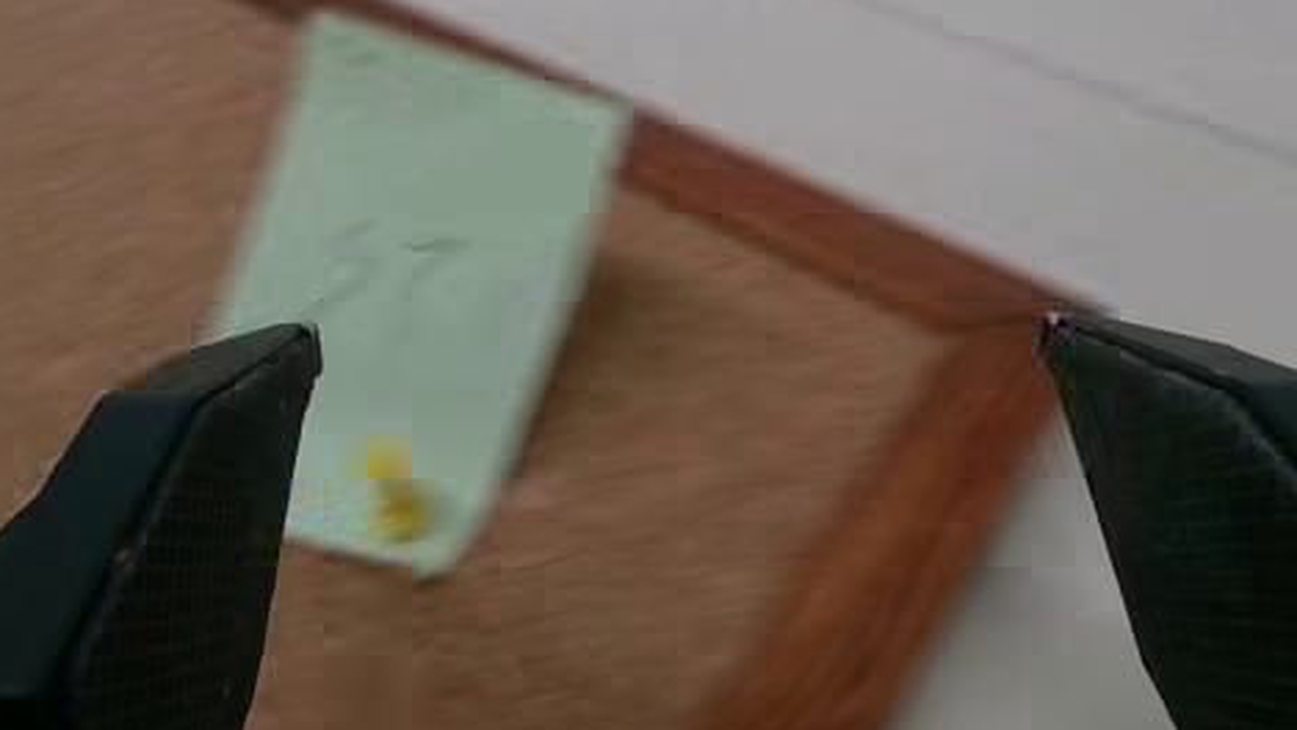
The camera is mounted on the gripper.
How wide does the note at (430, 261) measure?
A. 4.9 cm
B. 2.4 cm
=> A.
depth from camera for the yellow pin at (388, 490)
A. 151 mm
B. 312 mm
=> A.
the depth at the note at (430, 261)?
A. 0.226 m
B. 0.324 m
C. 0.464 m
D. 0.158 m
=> D.
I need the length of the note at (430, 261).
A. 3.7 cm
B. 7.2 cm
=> B.
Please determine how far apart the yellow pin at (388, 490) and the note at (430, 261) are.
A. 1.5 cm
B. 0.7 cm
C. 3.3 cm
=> C.
